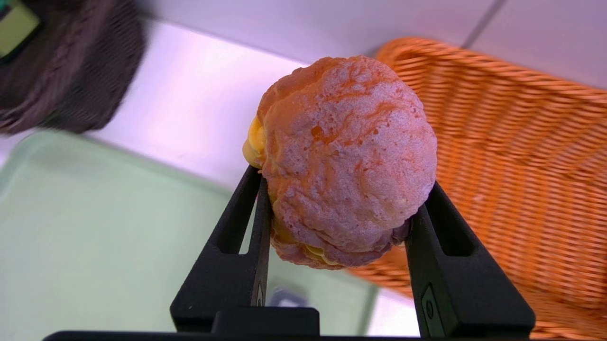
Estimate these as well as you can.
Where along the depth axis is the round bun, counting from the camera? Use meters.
about 0.092m
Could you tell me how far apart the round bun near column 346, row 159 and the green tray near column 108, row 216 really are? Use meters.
about 0.294m
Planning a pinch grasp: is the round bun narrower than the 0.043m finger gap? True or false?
false
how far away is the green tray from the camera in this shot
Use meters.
about 0.297m
